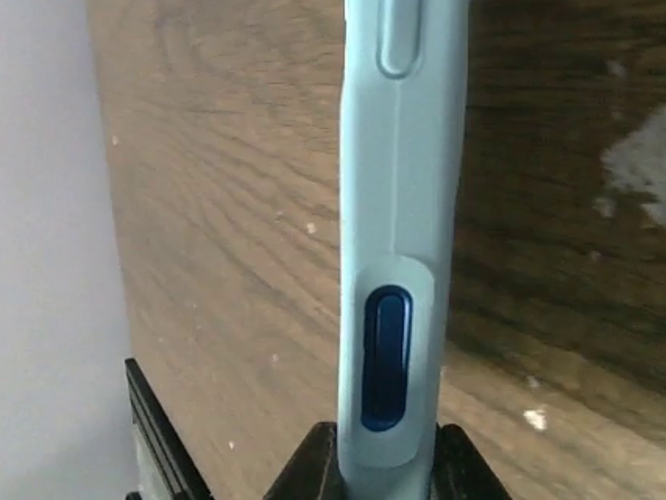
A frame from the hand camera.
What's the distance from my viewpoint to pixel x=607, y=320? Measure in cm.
10.1 centimetres
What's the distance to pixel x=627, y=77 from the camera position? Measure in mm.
90 millimetres
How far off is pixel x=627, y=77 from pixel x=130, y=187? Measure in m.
0.417 metres
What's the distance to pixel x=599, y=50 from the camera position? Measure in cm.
9.3 centimetres
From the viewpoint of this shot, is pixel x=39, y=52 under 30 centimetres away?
Nope
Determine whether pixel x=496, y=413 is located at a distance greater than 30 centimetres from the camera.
Nope
